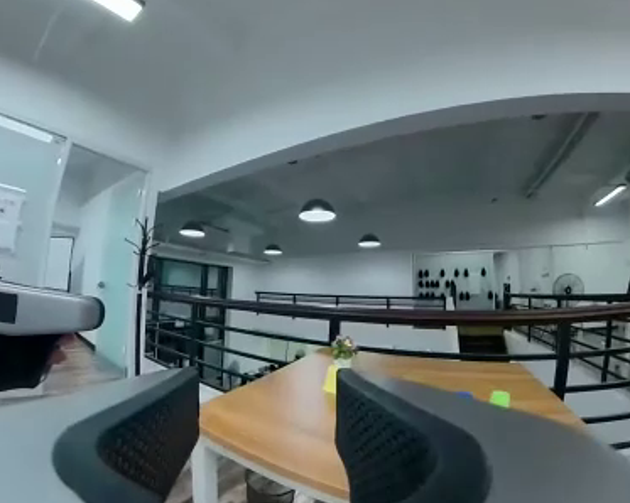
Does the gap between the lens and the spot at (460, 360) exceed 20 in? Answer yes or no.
yes
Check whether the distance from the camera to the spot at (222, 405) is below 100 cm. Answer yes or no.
yes
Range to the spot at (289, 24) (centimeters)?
184.7 cm
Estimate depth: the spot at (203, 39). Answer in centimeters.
185.6 cm
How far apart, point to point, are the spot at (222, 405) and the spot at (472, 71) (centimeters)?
205.2 cm
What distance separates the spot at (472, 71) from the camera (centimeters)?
129.1 cm
